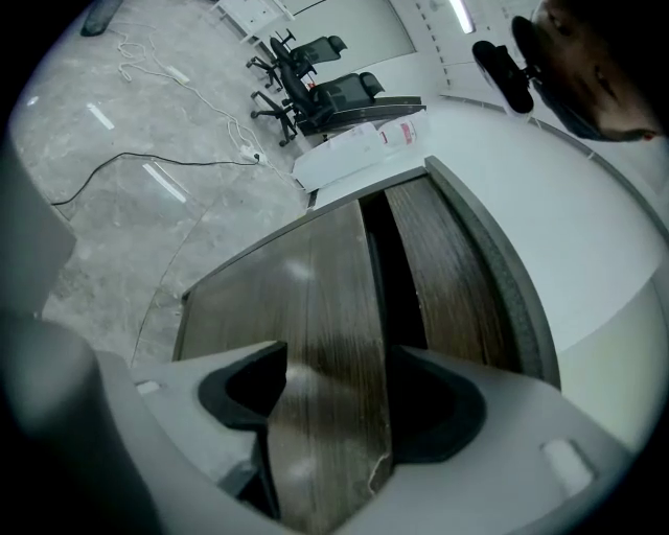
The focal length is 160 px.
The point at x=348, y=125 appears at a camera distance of 1.608 m.
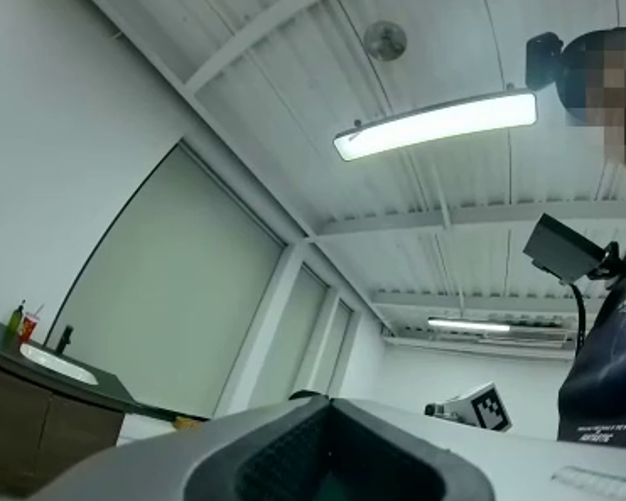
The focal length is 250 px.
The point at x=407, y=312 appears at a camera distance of 4.060 m.
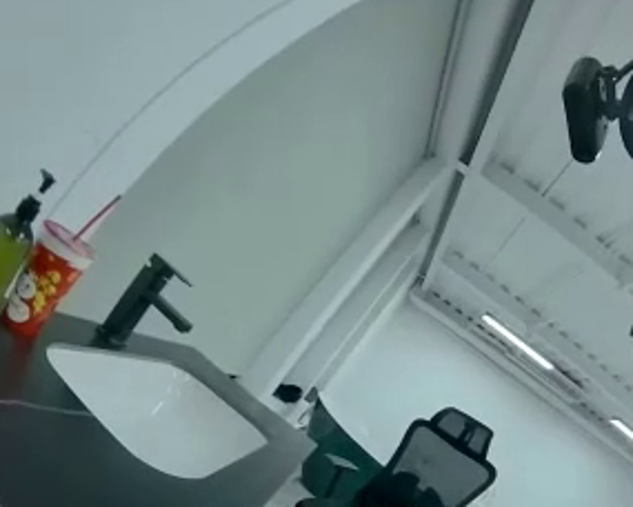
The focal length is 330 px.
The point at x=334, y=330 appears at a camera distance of 2.943 m.
